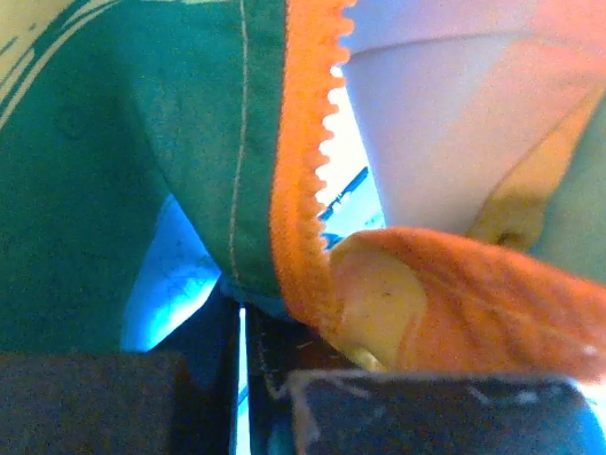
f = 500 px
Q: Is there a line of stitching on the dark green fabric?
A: Yes, there is
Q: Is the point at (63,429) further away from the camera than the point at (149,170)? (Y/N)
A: N
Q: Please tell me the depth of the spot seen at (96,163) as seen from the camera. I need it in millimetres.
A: 86 mm
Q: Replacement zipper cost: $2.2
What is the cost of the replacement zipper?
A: $2.2
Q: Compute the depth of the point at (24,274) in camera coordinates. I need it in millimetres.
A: 85 mm
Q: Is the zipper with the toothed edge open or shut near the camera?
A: Open
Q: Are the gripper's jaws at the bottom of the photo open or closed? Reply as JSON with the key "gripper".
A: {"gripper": "open"}
